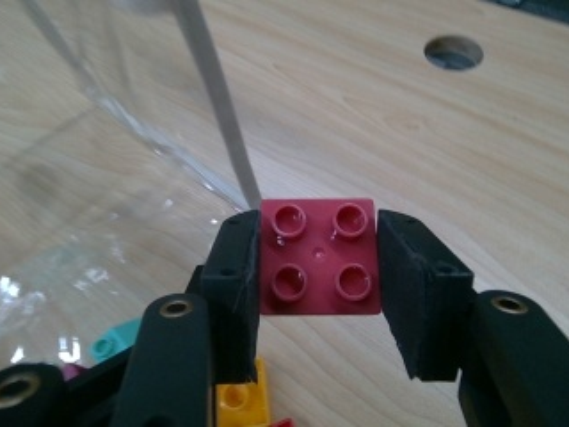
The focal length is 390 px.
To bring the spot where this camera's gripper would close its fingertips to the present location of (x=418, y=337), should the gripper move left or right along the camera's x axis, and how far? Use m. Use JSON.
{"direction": "right", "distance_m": 0.017}

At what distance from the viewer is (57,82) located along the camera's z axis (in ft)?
1.192

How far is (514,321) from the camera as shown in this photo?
0.064 m

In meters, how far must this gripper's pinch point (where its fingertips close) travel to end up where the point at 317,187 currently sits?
0.165

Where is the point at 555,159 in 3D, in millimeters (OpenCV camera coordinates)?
(191, -38, 269)

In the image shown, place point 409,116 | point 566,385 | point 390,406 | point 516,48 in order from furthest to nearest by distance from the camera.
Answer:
point 516,48 > point 409,116 > point 390,406 > point 566,385

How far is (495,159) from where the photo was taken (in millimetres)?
274

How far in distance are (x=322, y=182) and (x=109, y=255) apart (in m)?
0.155

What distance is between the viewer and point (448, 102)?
306 mm

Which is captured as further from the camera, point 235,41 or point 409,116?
point 235,41

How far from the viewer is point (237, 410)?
0.185 metres

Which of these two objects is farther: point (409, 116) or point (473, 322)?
point (409, 116)

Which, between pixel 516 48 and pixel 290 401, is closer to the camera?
pixel 290 401

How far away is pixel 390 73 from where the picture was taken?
32.9 centimetres

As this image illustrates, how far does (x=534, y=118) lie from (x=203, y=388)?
0.325 meters

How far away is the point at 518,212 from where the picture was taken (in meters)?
0.250

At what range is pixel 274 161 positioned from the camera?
29.0 cm

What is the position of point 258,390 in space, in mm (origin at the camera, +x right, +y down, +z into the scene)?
(-13, 88, 191)

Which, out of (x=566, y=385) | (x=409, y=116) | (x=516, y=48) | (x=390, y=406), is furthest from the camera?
(x=516, y=48)

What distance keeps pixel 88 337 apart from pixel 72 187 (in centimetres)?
12.1

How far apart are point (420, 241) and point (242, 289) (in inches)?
1.58

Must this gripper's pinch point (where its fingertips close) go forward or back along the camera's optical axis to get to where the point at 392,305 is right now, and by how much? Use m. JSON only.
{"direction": "back", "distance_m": 0.022}

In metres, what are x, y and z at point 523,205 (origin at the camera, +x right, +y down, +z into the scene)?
(0.158, -0.005, 0.253)

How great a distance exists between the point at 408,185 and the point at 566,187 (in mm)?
104

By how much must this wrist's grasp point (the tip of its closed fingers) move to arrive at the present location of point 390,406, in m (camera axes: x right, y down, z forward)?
(0.046, 0.092, 0.087)

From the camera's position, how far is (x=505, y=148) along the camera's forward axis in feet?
0.911
